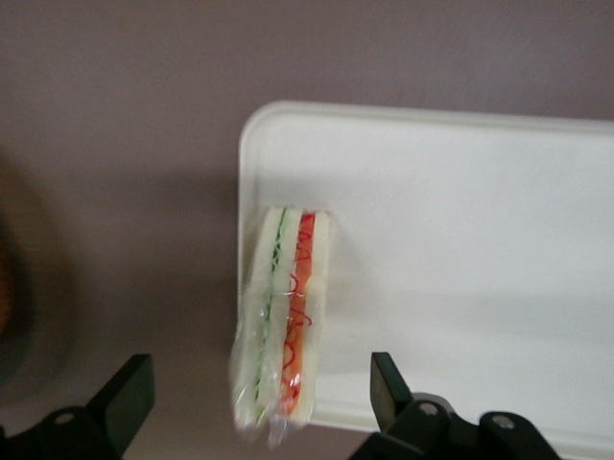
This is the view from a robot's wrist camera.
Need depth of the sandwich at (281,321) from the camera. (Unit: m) About 0.227 metres.
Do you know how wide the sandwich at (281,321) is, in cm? About 5.3 centimetres.
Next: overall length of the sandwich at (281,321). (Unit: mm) About 147 millimetres.
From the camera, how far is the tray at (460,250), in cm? About 28.1 centimetres.
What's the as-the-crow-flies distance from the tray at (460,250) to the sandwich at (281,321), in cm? About 14.7 centimetres.
